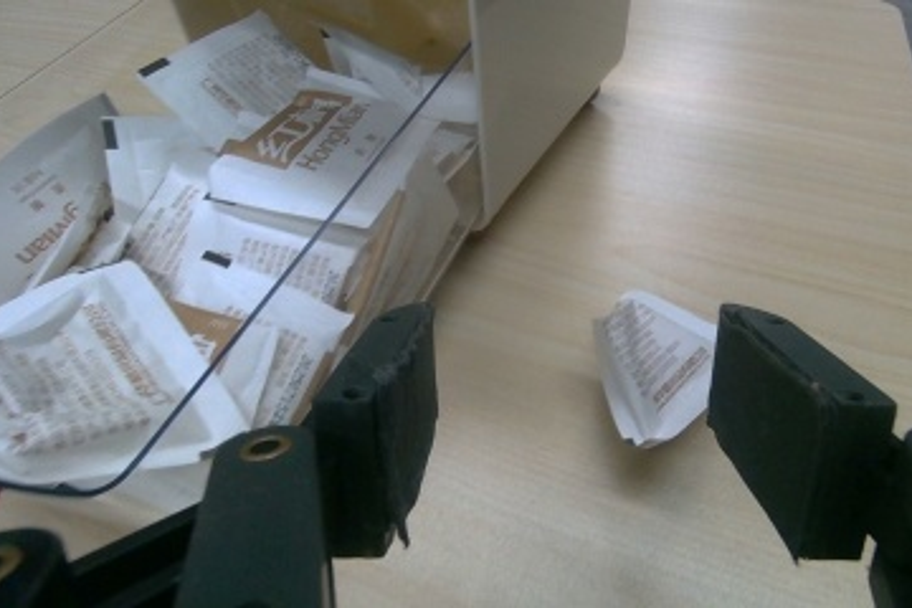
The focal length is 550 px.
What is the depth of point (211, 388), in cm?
12.6
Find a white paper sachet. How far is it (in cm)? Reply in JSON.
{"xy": [226, 82], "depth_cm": 18.3}
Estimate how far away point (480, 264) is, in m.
0.211
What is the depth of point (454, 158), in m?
0.172
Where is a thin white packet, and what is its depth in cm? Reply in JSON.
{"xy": [97, 363], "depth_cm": 12.4}
